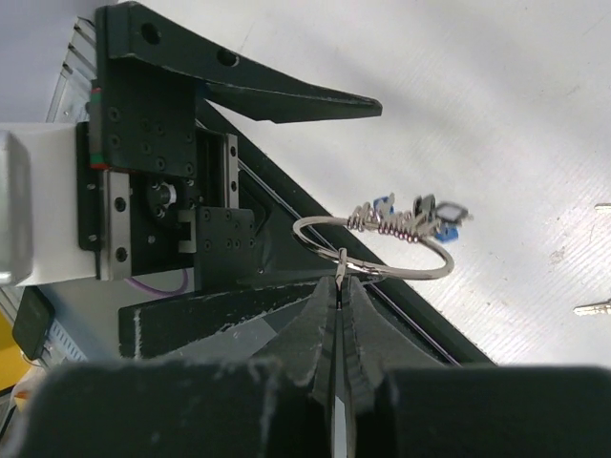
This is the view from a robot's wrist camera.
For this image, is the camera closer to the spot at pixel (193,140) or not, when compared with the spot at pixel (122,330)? no
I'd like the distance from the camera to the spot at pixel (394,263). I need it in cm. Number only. 41.4
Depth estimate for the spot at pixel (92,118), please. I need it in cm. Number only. 16.0
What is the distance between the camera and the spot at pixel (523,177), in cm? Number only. 34.3
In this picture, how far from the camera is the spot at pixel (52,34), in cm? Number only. 59.6
